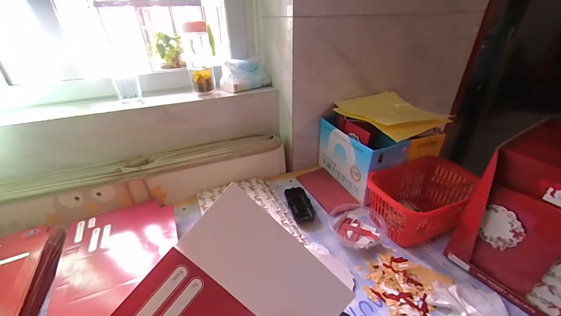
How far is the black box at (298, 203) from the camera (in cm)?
60.5
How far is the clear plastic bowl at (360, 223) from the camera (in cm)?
53.9
